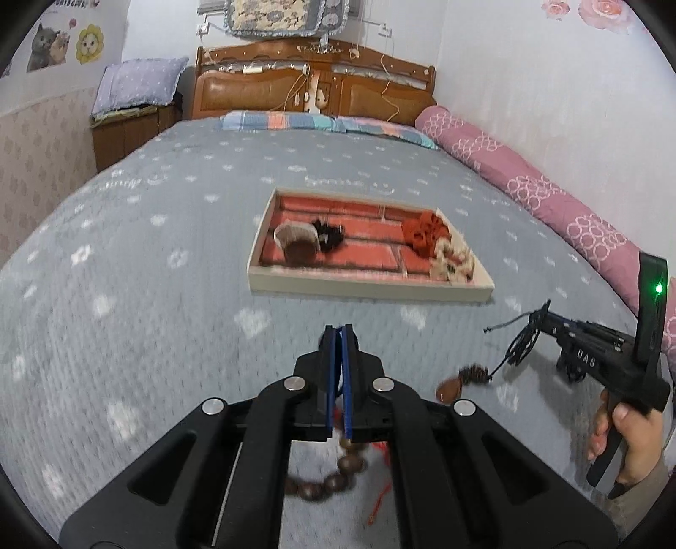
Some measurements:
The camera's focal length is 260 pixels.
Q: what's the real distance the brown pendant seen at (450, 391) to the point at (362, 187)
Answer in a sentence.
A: Taking depth into account, the brown pendant seen at (450, 391) and the point at (362, 187) are 52.0 centimetres apart.
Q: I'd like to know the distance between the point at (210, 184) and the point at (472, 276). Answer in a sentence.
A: As the crow flies, the point at (210, 184) to the point at (472, 276) is 57.5 centimetres.
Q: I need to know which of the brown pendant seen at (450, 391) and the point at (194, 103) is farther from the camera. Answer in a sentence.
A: Of the two, the brown pendant seen at (450, 391) and the point at (194, 103), the farther is the point at (194, 103).
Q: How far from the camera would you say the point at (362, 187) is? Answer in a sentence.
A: The camera depth at the point at (362, 187) is 62.5 centimetres.
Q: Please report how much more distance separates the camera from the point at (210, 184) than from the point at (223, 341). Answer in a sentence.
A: The point at (210, 184) is farther from the camera than the point at (223, 341) by 29.9 centimetres.
